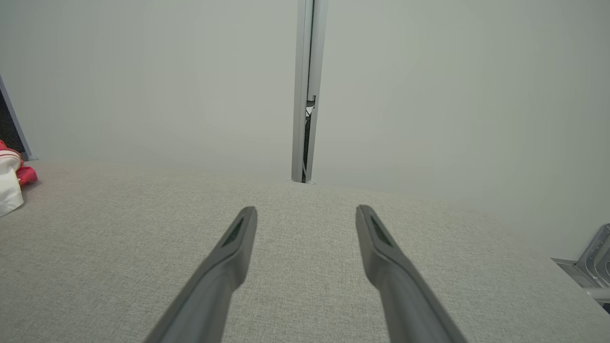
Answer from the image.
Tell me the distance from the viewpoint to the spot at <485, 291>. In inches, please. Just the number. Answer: 10.2
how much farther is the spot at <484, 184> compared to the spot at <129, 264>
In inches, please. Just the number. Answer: 19.5
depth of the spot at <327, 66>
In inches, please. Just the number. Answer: 27.0
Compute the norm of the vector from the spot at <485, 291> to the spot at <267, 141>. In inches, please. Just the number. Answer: 25.3
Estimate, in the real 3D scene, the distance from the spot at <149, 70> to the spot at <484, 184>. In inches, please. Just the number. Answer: 41.6
